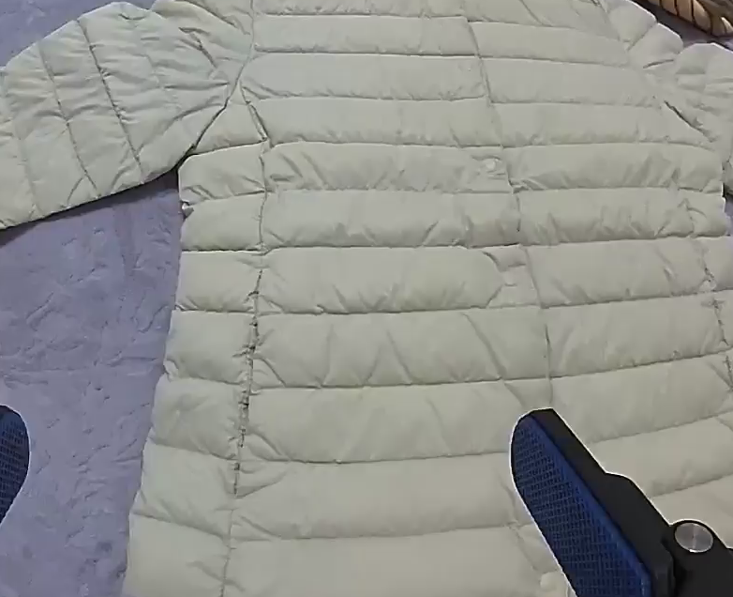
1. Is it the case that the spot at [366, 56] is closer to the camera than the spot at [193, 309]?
no
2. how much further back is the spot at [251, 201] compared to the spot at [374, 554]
Around 78 millimeters deeper.
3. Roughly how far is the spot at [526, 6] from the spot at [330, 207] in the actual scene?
That's roughly 276 millimeters.
